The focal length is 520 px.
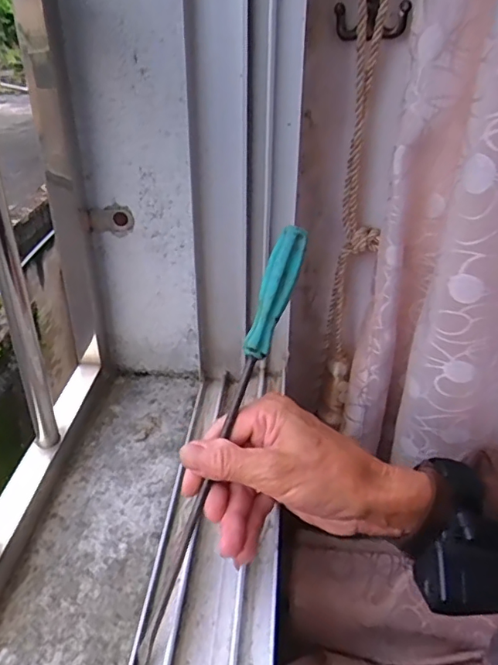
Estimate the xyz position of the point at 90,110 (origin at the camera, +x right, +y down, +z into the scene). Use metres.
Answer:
(-0.134, -0.187, 0.413)

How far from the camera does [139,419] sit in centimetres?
51.6

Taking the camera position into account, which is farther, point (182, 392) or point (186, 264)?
point (182, 392)

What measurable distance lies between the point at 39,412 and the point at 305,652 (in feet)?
1.292

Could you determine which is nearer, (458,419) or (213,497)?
(213,497)

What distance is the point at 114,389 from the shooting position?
1.829ft

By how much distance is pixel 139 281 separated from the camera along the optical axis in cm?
50.8

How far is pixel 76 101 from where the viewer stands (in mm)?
408

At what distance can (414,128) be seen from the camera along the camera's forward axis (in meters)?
0.398

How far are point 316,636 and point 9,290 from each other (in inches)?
19.30

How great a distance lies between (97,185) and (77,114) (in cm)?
6.4

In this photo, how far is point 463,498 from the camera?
0.340 meters

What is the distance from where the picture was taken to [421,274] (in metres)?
0.511

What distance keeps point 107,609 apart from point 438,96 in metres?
0.433

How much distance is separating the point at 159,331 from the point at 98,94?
0.241m

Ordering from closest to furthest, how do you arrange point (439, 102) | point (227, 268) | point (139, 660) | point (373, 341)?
point (139, 660) → point (439, 102) → point (227, 268) → point (373, 341)

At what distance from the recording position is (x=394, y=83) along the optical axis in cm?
39.5

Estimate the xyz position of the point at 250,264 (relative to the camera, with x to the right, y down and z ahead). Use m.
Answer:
(0.001, -0.061, 0.454)

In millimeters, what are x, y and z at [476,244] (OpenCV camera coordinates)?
(147, -58, 341)

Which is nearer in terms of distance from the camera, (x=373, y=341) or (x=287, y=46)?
(x=287, y=46)

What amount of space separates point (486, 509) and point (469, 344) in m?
0.120

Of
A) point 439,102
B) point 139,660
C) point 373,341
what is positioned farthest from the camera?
point 373,341

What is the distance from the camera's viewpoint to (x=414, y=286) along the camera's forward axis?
528 mm
